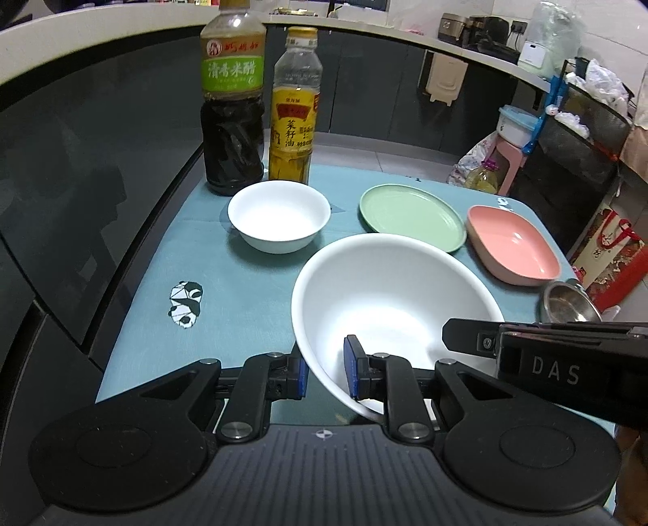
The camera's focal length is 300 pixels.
How much distance separates the camera from the large white bowl @ 396,291? (in inches)
Answer:
From the viewpoint of this photo, the large white bowl @ 396,291 is 7.3 inches away.
How far off is the yellow oil bottle @ 294,109 from whoever took this picture? (in inches)
Answer:
In this image, the depth of the yellow oil bottle @ 294,109 is roughly 12.0 inches.
Please tell me the depth of the dark cabinet @ 81,182 as seen from the camera. (in inches)
Answer:
Seen from the camera, the dark cabinet @ 81,182 lies at a depth of 10.6 inches.
how far away is the yellow oil bottle @ 294,109 from the pink dish @ 513,243
(in inches)
Answer:
The real-world distance between the pink dish @ 513,243 and the yellow oil bottle @ 294,109 is approximately 13.9 inches.
